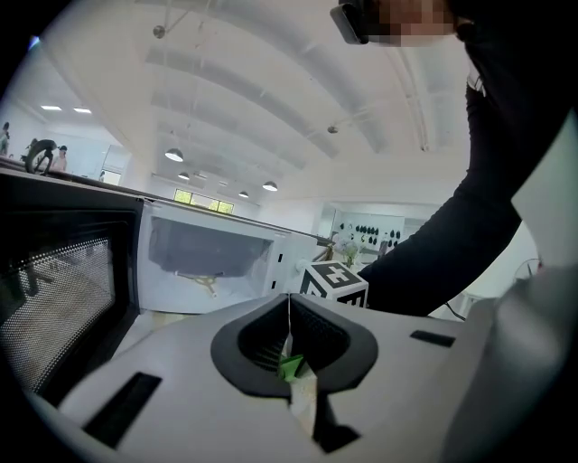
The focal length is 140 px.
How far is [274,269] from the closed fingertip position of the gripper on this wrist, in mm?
264

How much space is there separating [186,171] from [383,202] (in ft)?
23.509

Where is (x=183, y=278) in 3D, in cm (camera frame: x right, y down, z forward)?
(-32.3, 15.2, 35.0)

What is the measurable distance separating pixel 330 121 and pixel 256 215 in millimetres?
5076

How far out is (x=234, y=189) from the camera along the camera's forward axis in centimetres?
617.0

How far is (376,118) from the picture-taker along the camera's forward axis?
2.038 metres

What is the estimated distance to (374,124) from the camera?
2.181 meters

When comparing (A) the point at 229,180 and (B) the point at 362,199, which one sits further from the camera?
(A) the point at 229,180

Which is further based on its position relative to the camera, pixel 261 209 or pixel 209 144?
pixel 261 209

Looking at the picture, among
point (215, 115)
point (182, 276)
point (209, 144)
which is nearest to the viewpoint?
point (182, 276)

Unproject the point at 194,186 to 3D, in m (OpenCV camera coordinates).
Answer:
(-4.320, -1.954, 5.459)

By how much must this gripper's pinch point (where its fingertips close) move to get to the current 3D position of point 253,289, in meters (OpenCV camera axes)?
(-0.116, 0.134, 0.284)

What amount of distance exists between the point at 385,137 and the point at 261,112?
3002mm

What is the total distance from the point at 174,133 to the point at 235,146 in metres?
2.122

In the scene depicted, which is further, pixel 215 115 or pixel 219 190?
pixel 219 190

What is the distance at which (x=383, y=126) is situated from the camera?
2.129 meters

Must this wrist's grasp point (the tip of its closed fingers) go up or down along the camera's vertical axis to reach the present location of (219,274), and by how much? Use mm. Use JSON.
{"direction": "down", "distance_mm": 111}

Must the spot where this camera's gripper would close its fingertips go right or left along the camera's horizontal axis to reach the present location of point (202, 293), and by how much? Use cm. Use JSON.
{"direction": "left", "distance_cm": 24.0}

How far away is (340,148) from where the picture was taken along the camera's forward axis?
3368mm

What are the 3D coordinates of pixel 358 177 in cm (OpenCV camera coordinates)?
(183.9, -135.8, 326.9)

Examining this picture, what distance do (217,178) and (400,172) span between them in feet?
22.086

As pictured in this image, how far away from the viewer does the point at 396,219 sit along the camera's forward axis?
12.437 ft

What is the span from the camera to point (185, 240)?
0.413m

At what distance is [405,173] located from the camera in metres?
2.379

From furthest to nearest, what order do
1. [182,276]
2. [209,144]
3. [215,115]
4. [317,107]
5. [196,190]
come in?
1. [196,190]
2. [209,144]
3. [215,115]
4. [317,107]
5. [182,276]

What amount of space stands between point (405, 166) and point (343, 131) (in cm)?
163.9

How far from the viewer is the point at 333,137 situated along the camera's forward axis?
3.036m
